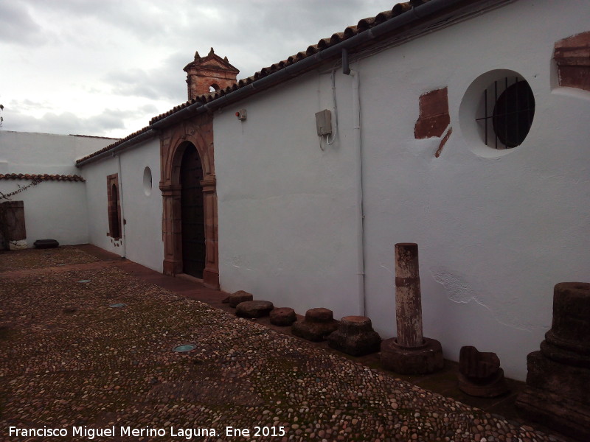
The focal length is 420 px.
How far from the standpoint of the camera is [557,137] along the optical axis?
9.84 feet

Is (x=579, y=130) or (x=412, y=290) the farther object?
(x=412, y=290)

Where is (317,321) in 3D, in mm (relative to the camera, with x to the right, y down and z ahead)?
(248, 1108, 4637)

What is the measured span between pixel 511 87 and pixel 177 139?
672 centimetres

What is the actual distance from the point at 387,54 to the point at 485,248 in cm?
215

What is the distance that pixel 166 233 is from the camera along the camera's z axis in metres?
9.36

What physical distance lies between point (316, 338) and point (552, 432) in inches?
92.6

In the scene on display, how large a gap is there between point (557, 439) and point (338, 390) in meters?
1.44

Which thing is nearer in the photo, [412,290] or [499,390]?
[499,390]

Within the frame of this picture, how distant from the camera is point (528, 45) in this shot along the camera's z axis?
3141 millimetres

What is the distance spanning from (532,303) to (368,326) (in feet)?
4.96

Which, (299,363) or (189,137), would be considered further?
(189,137)

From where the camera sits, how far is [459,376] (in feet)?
10.5

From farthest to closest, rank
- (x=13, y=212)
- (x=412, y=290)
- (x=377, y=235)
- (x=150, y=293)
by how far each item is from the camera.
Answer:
1. (x=13, y=212)
2. (x=150, y=293)
3. (x=377, y=235)
4. (x=412, y=290)

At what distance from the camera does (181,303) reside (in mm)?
6484

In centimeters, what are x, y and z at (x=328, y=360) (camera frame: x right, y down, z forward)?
(31, 130, 391)

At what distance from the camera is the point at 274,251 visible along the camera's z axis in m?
6.04

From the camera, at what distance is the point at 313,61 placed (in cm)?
486

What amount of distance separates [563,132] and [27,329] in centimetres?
606

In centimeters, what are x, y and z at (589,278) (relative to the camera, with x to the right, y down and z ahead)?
(202, 40, 289)

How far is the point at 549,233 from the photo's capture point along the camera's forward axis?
3.07 m

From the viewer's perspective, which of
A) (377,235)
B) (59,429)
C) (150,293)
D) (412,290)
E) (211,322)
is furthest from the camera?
(150,293)

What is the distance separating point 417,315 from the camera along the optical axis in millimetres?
3666
